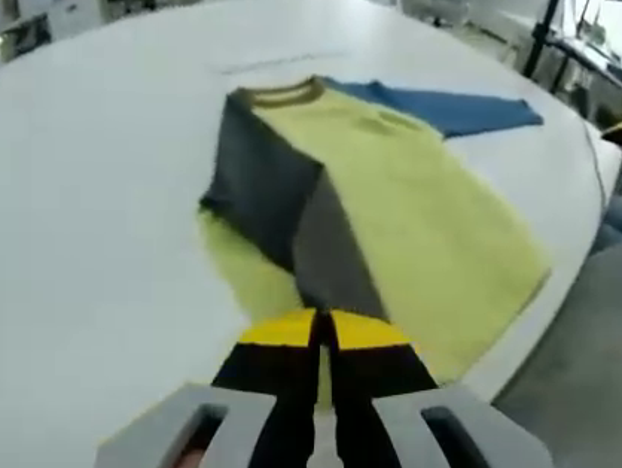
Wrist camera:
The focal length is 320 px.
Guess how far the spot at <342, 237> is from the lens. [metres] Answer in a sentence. The spot at <342, 237> sits about 0.280 metres away.
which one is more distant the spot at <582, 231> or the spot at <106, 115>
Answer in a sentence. That's the spot at <106, 115>.
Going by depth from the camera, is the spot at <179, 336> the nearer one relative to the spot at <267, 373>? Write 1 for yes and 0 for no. 0
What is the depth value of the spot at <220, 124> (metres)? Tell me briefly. Estimated at 0.372 metres.
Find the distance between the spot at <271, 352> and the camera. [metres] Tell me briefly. 0.084 metres, roughly.
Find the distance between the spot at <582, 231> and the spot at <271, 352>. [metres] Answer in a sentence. It's about 0.431 metres.
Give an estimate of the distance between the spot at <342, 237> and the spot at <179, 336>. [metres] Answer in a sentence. The distance is about 0.161 metres.
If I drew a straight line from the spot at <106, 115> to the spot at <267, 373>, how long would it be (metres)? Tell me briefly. Just about 0.470 metres.
